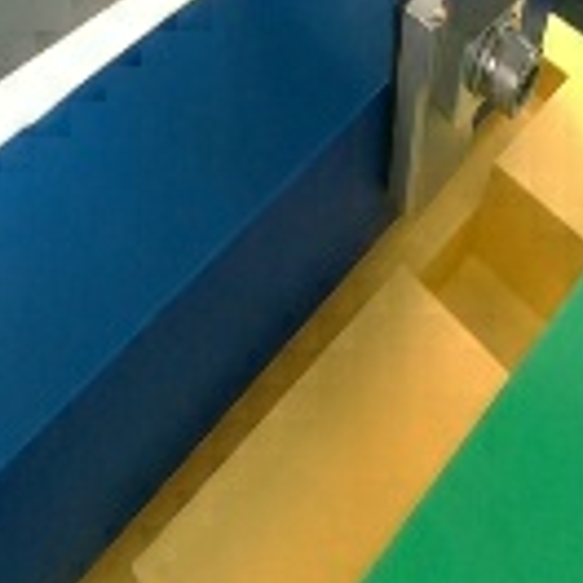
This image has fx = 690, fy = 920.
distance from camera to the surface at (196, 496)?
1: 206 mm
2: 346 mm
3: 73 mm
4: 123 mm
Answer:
4
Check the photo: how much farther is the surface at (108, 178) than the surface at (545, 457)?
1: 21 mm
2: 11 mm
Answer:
1
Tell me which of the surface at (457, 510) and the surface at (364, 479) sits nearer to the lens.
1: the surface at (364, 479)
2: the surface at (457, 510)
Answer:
2
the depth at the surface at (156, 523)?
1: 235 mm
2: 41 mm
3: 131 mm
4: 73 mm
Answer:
3
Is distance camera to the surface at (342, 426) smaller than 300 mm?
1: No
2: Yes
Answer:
2
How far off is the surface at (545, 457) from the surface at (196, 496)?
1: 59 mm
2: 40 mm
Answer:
1
